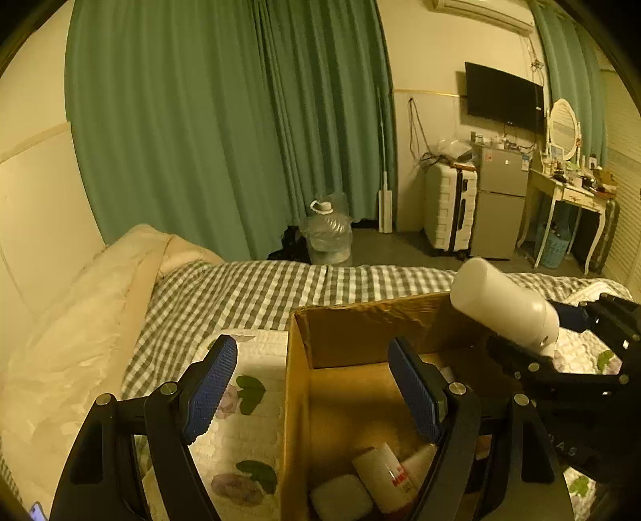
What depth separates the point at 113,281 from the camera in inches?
13.72

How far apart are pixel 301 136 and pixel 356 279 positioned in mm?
1770

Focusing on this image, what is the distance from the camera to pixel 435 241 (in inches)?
58.71

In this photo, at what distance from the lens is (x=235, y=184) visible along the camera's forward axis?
1318 mm

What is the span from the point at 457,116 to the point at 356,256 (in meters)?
1.335

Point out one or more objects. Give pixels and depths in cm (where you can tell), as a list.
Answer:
- open brown cardboard box (296, 400)
- grey-and-white checked sheet (256, 289): 37.3 cm
- small grey fridge (500, 200): 119.4 cm
- green curtain (224, 120): 109.3 cm
- clear plastic water jug (329, 237)
- black wall-mounted screen (502, 95)

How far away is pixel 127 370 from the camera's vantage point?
0.255 meters

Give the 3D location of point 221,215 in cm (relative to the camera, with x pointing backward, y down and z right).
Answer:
(-119.0, -30.8, -46.2)

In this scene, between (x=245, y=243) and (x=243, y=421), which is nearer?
(x=243, y=421)

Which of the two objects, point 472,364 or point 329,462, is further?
point 472,364

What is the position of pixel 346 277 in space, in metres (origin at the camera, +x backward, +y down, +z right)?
(-0.375, 0.005, 0.054)

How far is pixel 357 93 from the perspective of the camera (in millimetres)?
1469

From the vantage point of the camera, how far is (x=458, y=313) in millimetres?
199

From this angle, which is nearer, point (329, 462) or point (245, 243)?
point (329, 462)

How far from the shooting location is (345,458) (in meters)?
0.182

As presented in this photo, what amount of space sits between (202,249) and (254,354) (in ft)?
1.343

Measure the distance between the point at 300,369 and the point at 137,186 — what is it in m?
0.929

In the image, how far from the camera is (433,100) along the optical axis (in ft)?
4.201
